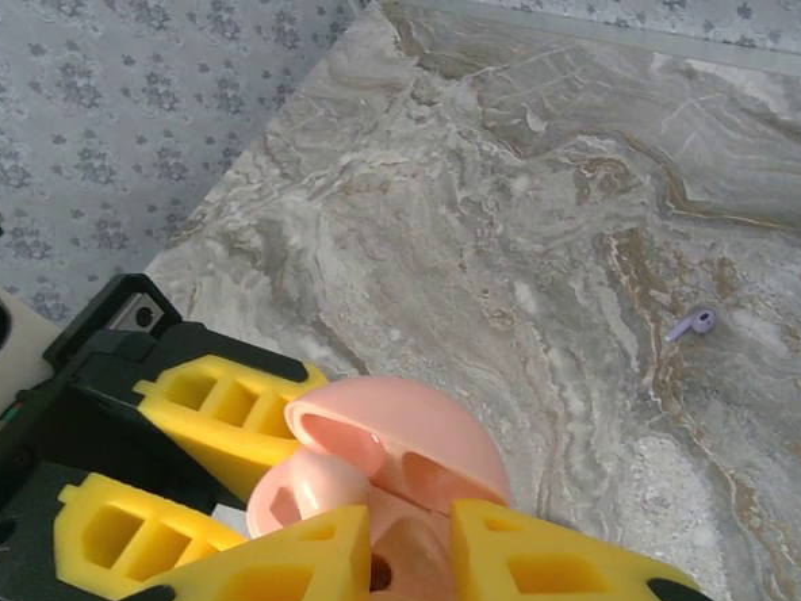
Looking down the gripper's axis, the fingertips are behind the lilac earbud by 9 inches.
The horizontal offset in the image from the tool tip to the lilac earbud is 8 inches right.
